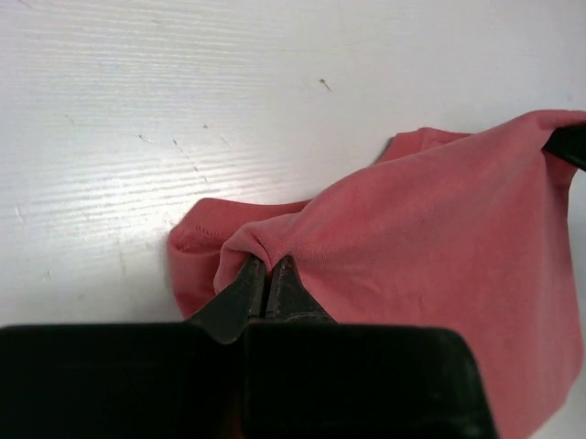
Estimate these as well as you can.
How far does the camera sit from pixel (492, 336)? Maybe 22.5 centimeters.
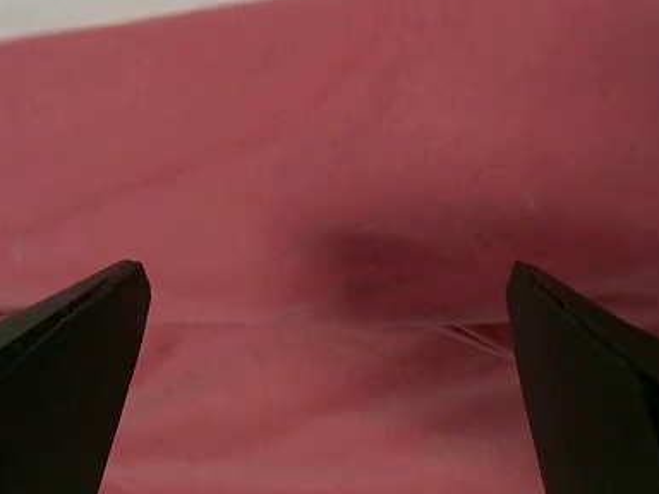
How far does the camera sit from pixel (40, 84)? Maybe 26.0 centimeters.
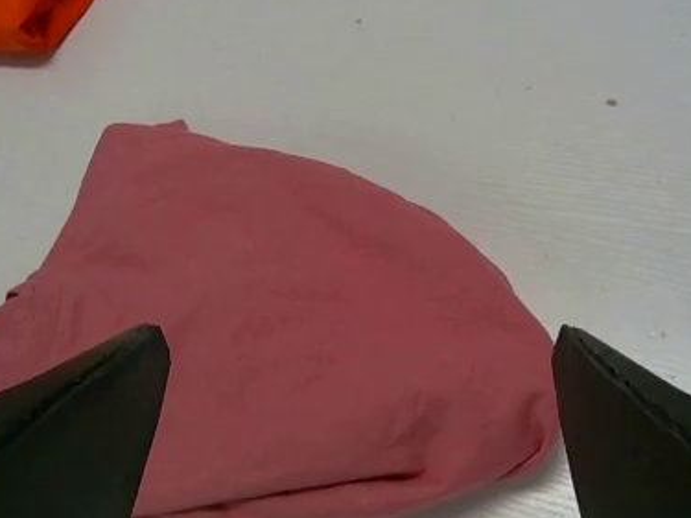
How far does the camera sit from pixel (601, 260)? Maybe 40.1 centimeters.
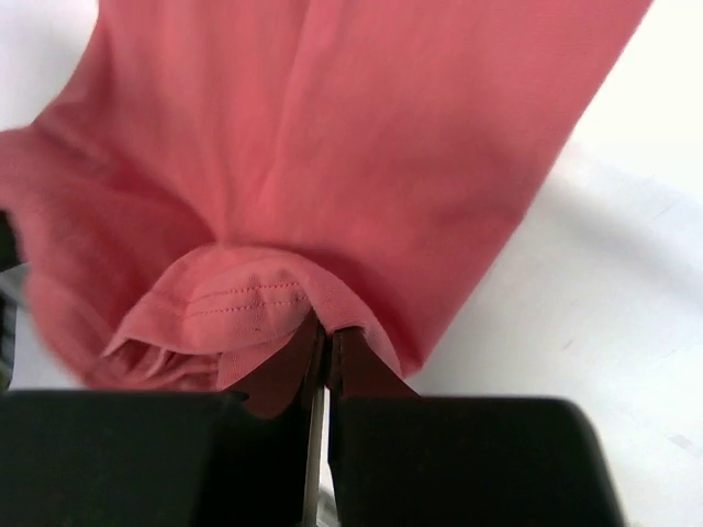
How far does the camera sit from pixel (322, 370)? Maybe 9.0 centimeters.
